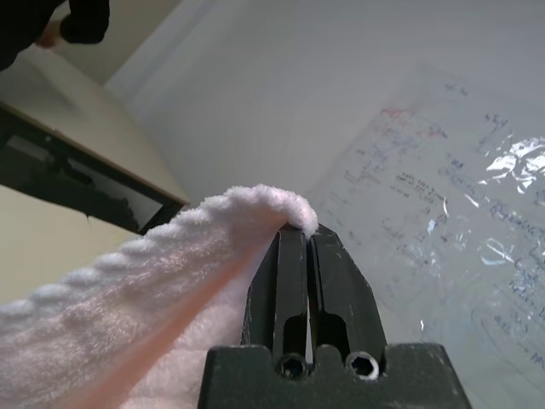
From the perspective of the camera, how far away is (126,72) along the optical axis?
7.435 feet

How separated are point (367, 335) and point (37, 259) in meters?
0.599

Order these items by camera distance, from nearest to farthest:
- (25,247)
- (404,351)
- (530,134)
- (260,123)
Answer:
1. (404,351)
2. (25,247)
3. (530,134)
4. (260,123)

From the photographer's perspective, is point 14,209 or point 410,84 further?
point 410,84

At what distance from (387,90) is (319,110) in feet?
0.987

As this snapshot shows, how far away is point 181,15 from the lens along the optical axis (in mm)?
2145

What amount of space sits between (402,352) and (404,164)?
128.8 cm

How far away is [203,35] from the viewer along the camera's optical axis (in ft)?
6.939

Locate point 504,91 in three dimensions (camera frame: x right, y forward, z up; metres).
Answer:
(0.806, 1.126, 0.391)

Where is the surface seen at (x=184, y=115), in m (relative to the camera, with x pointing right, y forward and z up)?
(-0.509, 2.015, 0.547)

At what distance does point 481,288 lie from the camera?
3.353 ft

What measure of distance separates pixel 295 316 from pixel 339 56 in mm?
1646

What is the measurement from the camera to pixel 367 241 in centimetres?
124.6

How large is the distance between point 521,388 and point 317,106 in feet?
4.040

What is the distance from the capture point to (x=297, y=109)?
1.577 meters

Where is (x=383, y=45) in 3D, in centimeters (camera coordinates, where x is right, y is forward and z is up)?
(49.5, 142.3, 69.0)

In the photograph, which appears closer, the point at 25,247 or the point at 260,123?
the point at 25,247

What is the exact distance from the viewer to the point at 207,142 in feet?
6.081

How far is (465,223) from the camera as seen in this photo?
1.088 m

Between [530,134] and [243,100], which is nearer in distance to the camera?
[530,134]

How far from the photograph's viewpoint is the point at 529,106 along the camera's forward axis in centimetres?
107.7

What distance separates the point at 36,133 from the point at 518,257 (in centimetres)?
148.3

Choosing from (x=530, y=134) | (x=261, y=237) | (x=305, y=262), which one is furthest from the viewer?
(x=530, y=134)
